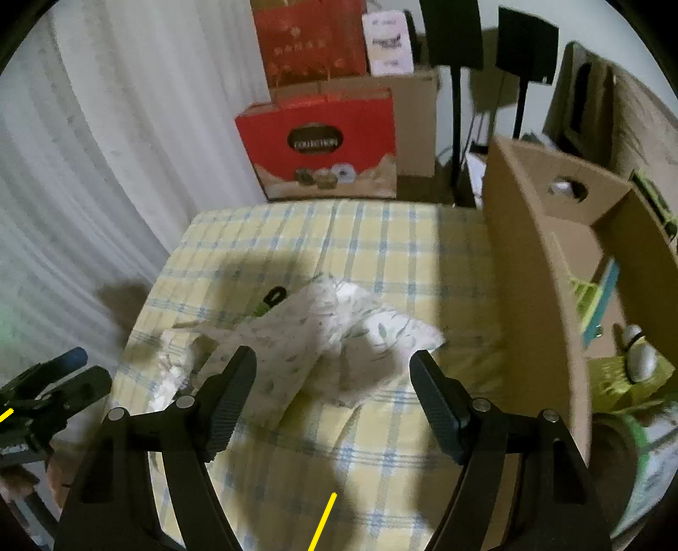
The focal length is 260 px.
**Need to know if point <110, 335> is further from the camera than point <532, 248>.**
Yes

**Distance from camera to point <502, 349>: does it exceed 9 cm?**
Yes

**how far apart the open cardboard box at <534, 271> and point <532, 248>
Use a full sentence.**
In the real scene, the open cardboard box at <534, 271> and point <532, 248> are separated by 1.6 cm, point to point.

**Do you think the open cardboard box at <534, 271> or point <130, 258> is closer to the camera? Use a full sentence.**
In this photo, of the open cardboard box at <534, 271> and point <130, 258>, the one closer to the camera is the open cardboard box at <534, 271>.

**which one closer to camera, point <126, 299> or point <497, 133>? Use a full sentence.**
Checking point <126, 299> against point <497, 133>, the one with less depth is point <126, 299>.

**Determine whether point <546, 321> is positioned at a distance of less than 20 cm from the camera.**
Yes

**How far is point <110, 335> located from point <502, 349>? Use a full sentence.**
The actual distance between point <110, 335> and point <502, 349> is close to 58.6 cm.

